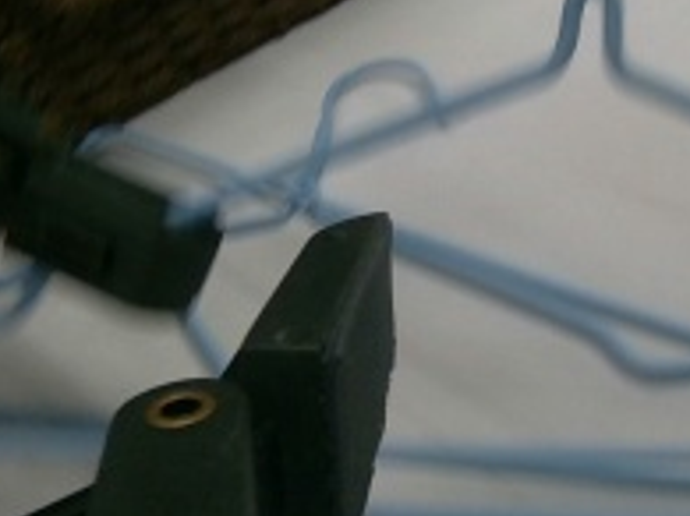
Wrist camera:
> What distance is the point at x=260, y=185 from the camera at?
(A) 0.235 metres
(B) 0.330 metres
(B)
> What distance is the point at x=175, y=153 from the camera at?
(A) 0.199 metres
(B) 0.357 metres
(B)
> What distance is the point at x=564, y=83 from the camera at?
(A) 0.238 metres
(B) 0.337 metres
(B)
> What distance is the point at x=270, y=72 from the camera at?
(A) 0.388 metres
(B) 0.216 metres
(A)
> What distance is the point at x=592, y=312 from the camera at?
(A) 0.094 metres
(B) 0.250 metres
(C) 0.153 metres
(B)
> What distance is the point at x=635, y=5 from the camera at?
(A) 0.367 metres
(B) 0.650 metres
(A)
